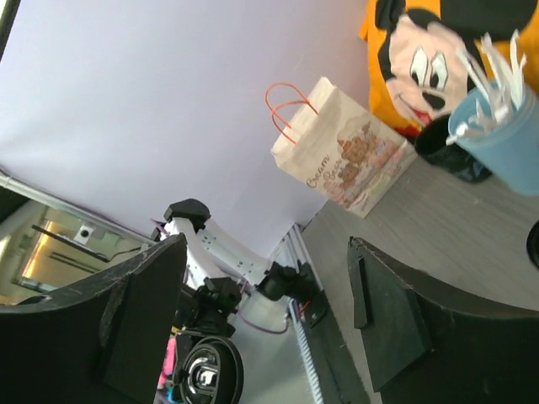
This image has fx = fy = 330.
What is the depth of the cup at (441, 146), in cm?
59.8
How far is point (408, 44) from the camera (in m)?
0.636
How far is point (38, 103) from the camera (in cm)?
86.9
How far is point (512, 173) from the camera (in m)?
0.476
